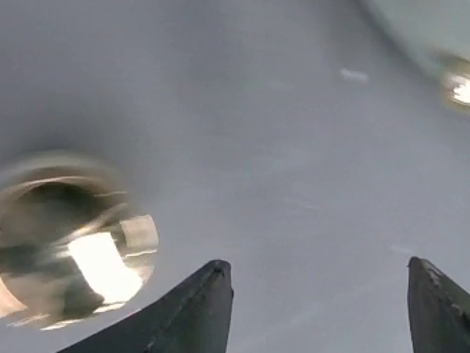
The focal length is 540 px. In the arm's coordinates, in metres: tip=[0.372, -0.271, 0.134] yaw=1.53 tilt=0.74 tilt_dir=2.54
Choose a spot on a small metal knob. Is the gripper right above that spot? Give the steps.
Small metal knob: pixel (56, 251)
Where the gripper would land: (210, 186)
Gap right in the picture: about -0.068 m
Gap up in the picture: about -0.019 m
Picture right, in the arm's axes = (cos(yaw), sin(yaw)) = (cos(1.53), sin(1.53)) = (0.041, 0.999)
Picture up, in the arm's axes = (-sin(yaw), cos(yaw)) = (-0.999, 0.041)
Move = gap right * picture right + gap up * picture up = -0.068 * (0.041, 0.999) + (-0.019) * (-0.999, 0.041) = (0.016, -0.069) m
Target = tip + move = (0.372, -0.271) + (0.016, -0.069) = (0.388, -0.340) m
Distance to move = sqrt(0.016^2 + (-0.069)^2) = 0.071 m
Lined up (within 0.02 m)? 0.071 >= 0.02, so no
